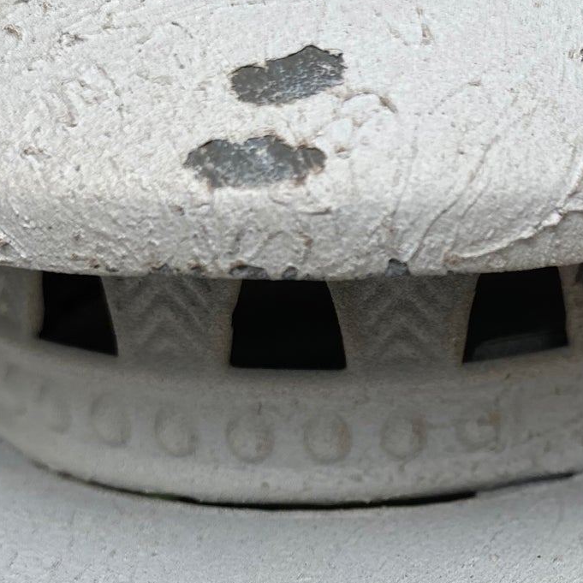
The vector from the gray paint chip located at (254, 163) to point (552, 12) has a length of 0.035 m.
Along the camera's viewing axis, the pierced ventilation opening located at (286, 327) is 0.258 m out.
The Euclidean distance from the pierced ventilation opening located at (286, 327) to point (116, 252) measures 0.057 m.
